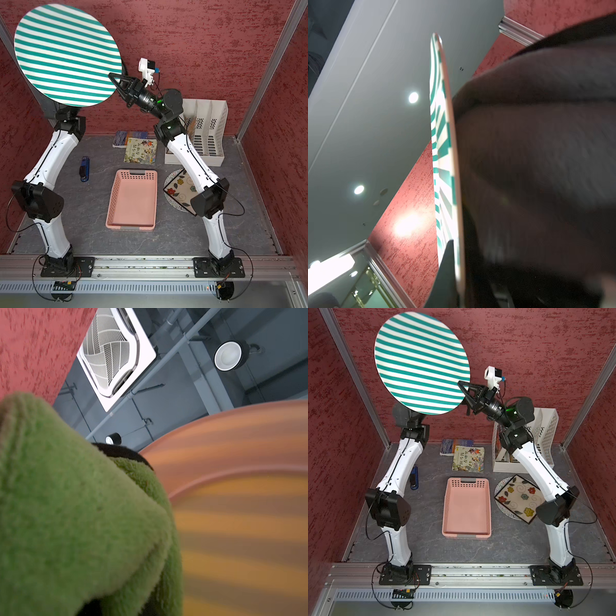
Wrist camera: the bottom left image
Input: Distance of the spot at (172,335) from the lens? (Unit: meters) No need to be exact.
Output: It's 1.7 m away.
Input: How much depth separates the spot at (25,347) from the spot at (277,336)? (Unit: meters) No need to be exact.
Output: 1.5 m farther.
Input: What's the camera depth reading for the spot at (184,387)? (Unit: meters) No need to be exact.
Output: 2.4 m from the camera.
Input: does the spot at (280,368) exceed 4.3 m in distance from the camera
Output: no
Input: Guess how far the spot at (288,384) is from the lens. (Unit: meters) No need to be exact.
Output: Somewhere near 1.9 m.
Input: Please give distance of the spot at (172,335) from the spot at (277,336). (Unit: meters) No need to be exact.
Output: The distance is about 0.9 m.
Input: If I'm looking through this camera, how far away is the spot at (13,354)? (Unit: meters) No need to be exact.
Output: That's 0.3 m.
